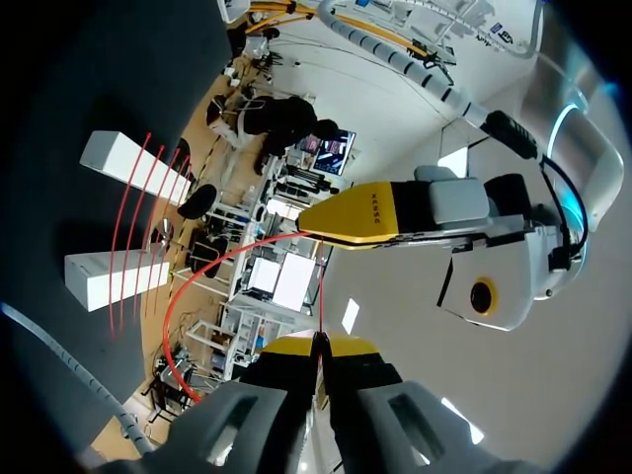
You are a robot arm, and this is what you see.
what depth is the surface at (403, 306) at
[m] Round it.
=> 2.3
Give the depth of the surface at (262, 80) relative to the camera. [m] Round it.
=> 2.1
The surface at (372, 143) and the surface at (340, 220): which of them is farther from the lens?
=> surface at (372, 143)
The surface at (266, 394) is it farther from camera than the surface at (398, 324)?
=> no
